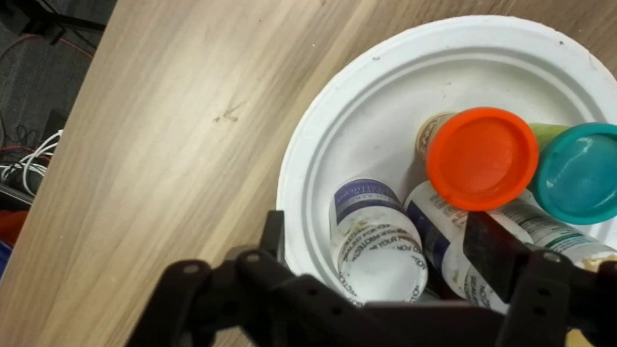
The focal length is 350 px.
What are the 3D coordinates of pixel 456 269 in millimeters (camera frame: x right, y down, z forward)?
(66, 42, 159)

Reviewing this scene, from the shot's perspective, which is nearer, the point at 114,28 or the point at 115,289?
the point at 114,28

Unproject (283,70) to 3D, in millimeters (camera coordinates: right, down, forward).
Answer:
(-16, -64, 217)

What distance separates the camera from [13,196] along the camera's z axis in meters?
1.313

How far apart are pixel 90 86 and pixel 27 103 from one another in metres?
1.444

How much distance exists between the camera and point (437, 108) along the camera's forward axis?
21.7 centimetres

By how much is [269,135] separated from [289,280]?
14.4 cm

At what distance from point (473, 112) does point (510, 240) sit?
0.063 meters

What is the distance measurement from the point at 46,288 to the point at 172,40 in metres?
0.212

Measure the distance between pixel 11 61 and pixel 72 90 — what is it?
23.4 centimetres

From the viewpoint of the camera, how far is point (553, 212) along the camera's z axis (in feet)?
0.575

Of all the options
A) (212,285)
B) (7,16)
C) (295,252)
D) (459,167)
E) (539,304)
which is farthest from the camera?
(7,16)

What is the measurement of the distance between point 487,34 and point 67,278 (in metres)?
0.324

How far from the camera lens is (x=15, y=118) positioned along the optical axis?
4.397 ft

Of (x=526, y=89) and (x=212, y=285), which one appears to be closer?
(x=212, y=285)

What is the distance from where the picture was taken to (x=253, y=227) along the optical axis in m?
0.248

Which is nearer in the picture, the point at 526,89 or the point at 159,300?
the point at 159,300

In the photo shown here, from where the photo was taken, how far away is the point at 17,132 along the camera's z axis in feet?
4.441

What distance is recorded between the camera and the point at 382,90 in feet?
0.677

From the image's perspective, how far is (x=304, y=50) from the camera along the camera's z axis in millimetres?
213

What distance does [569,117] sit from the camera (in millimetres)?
209

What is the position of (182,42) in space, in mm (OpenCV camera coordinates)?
(-78, -81, 215)

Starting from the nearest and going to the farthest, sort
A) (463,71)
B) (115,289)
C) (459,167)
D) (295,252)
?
(459,167) → (463,71) → (295,252) → (115,289)
